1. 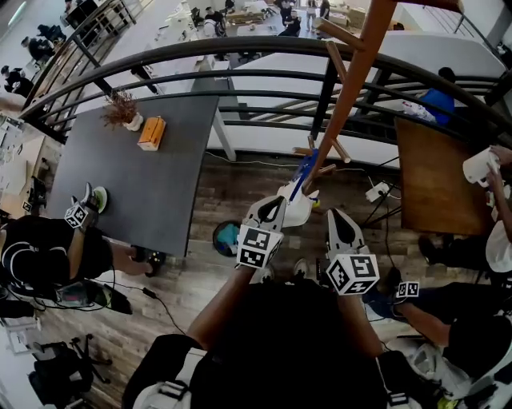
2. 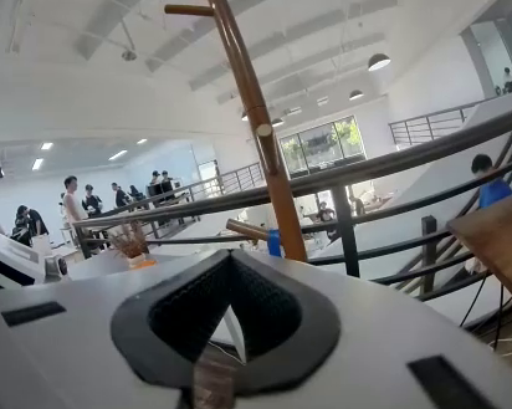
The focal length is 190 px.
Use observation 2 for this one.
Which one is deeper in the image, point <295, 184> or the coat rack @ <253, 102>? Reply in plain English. Point <295, 184> is more distant.
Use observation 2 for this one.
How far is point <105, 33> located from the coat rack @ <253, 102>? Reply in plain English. 11.5 ft
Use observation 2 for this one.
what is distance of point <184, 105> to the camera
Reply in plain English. The depth is 14.1 ft.
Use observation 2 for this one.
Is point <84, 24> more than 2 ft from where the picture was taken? yes
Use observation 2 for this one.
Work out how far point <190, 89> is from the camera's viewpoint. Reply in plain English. 14.4 ft from the camera.
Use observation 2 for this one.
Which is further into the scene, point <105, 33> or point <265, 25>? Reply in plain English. Point <265, 25> is the farther one.
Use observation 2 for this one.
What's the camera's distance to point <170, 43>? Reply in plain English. Roughly 7.9 ft from the viewpoint.
